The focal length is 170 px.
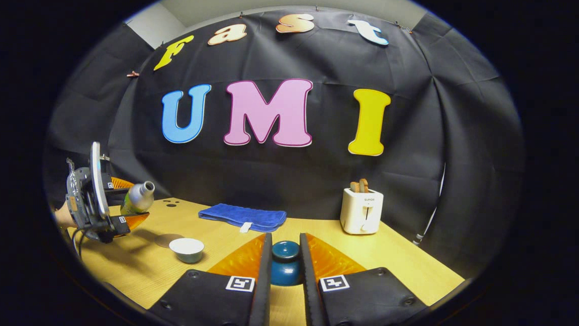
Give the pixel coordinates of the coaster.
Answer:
[169,240]

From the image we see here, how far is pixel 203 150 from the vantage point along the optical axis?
699 mm

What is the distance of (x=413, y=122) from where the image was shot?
1.642ft

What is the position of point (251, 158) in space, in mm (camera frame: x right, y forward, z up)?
(-162, 682, 21)

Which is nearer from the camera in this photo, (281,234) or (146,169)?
(281,234)

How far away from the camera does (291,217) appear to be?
27.65 inches

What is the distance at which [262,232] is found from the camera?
0.530m

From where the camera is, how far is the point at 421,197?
1.617 feet

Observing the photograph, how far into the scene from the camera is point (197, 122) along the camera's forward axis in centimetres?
67.4

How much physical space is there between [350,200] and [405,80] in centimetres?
62.6

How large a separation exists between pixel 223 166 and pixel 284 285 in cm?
69.2

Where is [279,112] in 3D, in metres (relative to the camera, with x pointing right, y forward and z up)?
(-0.038, 0.630, 0.234)

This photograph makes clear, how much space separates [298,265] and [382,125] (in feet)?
2.077

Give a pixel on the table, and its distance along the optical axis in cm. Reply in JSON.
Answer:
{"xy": [394, 257], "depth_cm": 29.2}

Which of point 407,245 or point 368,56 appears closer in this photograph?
point 407,245

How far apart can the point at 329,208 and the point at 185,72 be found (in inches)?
44.27

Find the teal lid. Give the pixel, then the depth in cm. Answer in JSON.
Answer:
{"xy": [284, 261], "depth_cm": 9.9}

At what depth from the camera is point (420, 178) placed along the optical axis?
49.8 centimetres

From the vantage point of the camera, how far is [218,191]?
73.2cm

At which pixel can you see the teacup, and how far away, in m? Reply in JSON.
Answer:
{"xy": [187, 248], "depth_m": 0.251}

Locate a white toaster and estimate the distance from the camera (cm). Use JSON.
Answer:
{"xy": [362, 210], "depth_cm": 46.9}

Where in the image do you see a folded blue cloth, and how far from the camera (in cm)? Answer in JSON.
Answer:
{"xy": [242, 216], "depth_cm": 63.2}

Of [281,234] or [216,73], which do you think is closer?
[281,234]
